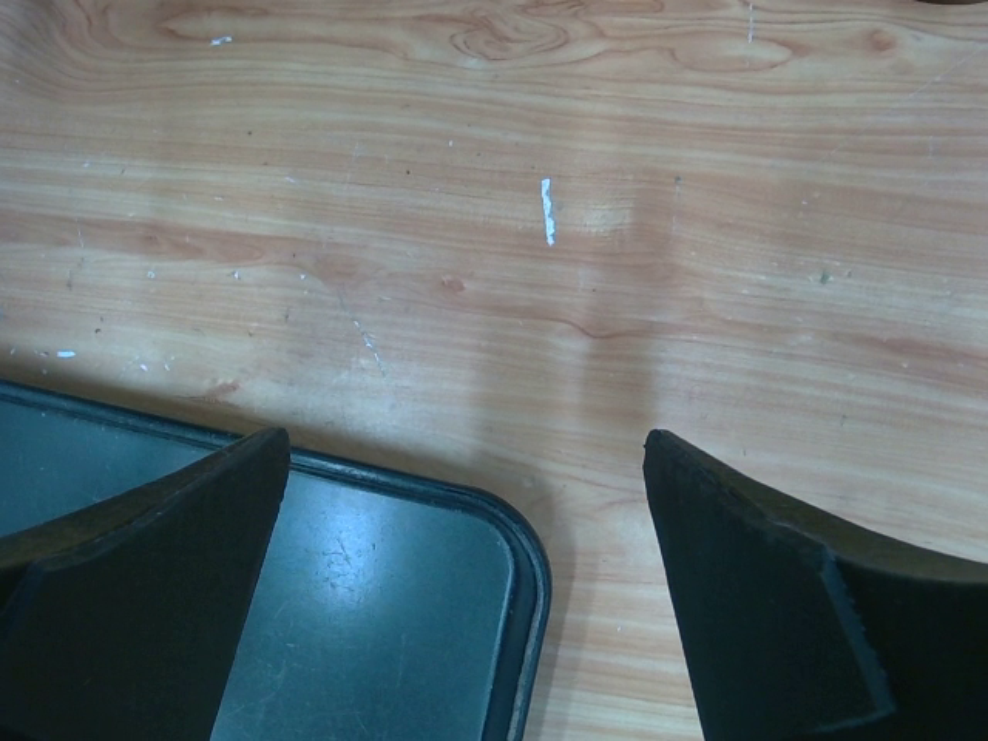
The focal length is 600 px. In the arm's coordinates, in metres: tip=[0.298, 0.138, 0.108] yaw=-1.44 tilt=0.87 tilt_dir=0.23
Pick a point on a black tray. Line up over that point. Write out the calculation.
Black tray: at (399, 610)
Spot straight below the gripper: (499, 414)
Gap right in the image: about -0.041 m
Gap up in the image: about -0.082 m
Image right, in the arm's axes = (cos(yaw), sin(yaw)) = (cos(-1.44), sin(-1.44)) = (0.130, -0.991)
Image up, in the arm's axes = (-sin(yaw), cos(yaw)) = (0.991, 0.130)
Move = gap right * image right + gap up * image up = -0.041 * (0.130, -0.991) + (-0.082) * (0.991, 0.130) = (-0.087, 0.030) m
Target = tip + move = (0.298, 0.138) + (-0.087, 0.030) = (0.211, 0.168) m
Distance to move = sqrt((-0.087)^2 + 0.030^2) = 0.092 m
Lined up to begin with (within 0.02 m)? 0.092 >= 0.02, so no
